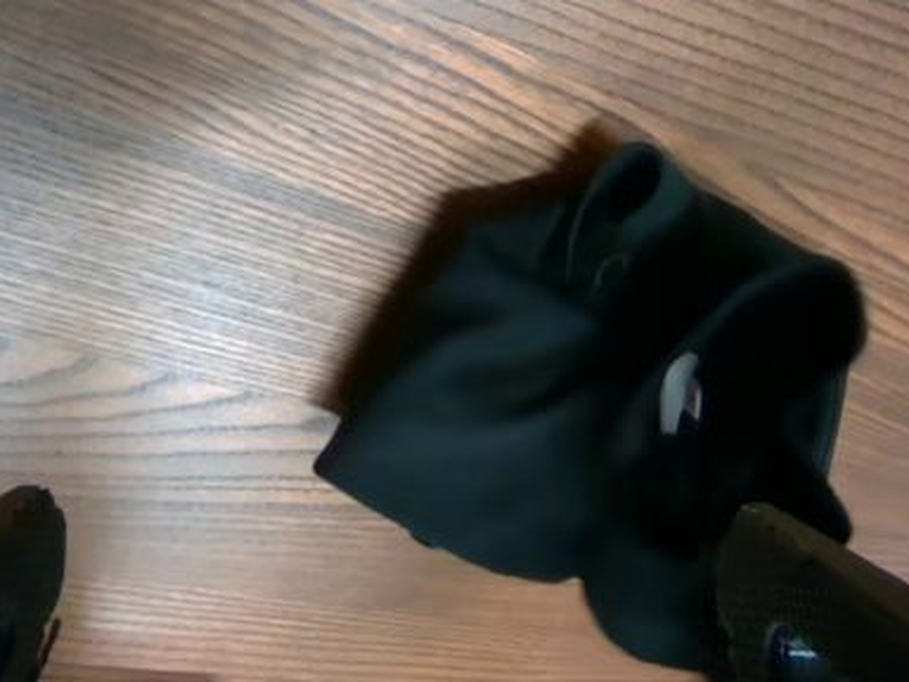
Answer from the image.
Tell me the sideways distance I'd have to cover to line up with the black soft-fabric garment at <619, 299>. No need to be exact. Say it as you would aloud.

nine centimetres right

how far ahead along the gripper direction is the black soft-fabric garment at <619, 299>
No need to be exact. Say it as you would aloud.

nineteen centimetres

